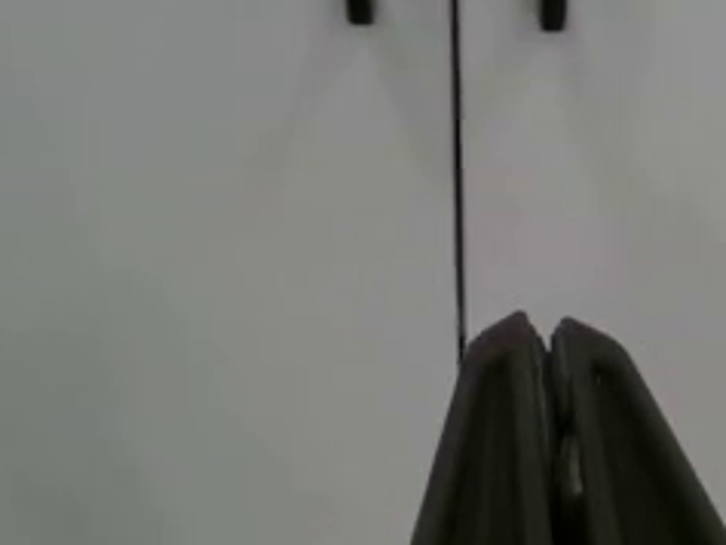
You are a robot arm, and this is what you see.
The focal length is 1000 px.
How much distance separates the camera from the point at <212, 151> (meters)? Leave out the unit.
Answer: 0.468
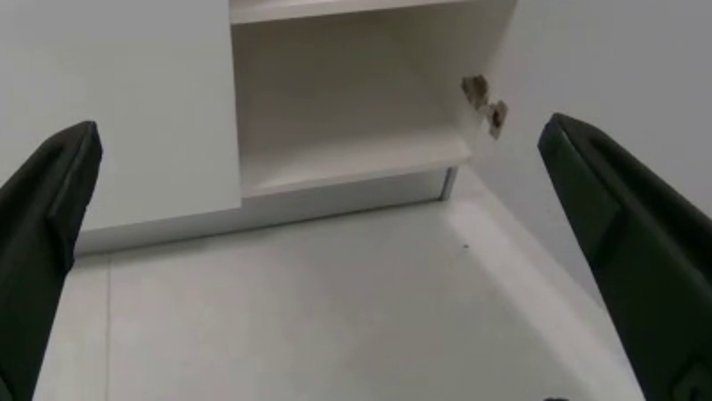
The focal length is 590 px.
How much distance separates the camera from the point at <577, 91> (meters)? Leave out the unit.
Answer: 0.703
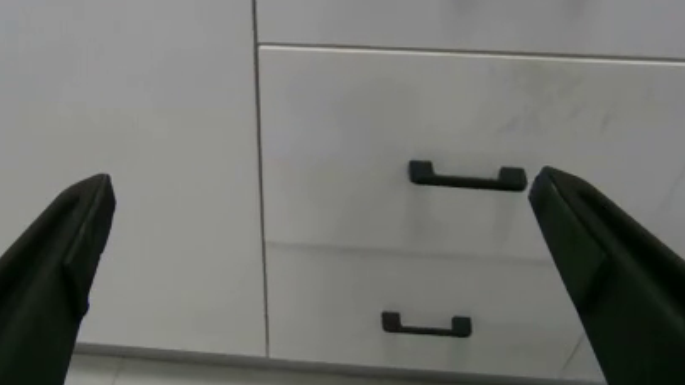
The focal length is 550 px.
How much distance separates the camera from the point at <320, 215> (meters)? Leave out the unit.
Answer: 0.535
